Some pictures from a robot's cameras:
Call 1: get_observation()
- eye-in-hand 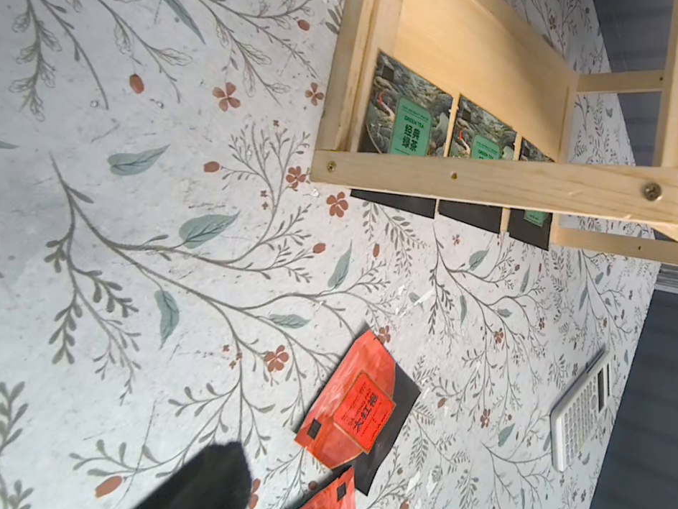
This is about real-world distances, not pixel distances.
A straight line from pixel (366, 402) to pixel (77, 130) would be 237 mm long.
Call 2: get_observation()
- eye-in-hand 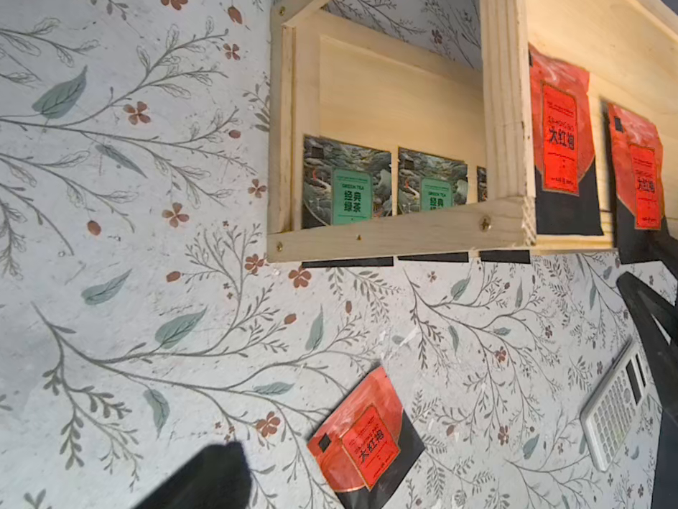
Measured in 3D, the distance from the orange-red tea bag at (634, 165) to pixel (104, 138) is 318 mm.
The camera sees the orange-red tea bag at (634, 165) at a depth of 256 mm.
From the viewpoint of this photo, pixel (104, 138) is 327 mm away.
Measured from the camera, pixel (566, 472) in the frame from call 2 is 554 mm away.
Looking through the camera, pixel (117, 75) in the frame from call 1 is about 248 mm away.
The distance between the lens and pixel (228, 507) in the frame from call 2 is 105 mm.
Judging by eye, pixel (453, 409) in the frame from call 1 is 446 mm from the camera.
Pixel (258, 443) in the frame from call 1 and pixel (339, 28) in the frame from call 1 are 245 mm apart.
